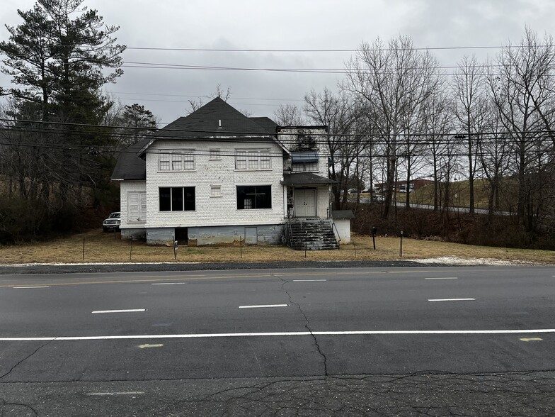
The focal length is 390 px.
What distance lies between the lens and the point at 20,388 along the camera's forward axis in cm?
454

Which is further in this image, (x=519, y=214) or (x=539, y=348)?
(x=519, y=214)

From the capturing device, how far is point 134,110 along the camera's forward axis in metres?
60.2

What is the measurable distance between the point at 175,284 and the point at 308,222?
16.3 metres

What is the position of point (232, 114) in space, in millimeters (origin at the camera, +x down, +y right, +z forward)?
(-6888, -3301, 28906)

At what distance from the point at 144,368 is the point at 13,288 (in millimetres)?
8832

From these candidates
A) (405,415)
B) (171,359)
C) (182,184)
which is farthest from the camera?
(182,184)

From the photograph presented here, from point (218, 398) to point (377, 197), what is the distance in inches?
2110

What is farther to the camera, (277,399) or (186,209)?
(186,209)

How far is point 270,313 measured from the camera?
807 centimetres

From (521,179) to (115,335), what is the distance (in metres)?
34.4

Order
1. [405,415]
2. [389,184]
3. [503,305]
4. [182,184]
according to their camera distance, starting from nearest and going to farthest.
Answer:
[405,415] → [503,305] → [182,184] → [389,184]

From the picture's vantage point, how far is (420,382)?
4.69 m

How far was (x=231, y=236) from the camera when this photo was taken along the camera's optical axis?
1081 inches

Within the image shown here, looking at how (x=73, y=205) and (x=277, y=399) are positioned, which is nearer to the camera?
(x=277, y=399)

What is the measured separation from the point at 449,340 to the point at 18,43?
37089 millimetres

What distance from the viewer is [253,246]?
26828 mm

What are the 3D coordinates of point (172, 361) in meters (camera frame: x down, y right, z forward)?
(2.10, -1.45, 5.41)

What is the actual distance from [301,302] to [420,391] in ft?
16.0

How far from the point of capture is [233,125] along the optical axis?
2764 centimetres

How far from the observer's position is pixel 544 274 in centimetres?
1453

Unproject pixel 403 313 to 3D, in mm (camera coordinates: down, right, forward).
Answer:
(2151, 2571, 8055)

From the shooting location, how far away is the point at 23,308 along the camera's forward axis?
8.79 metres
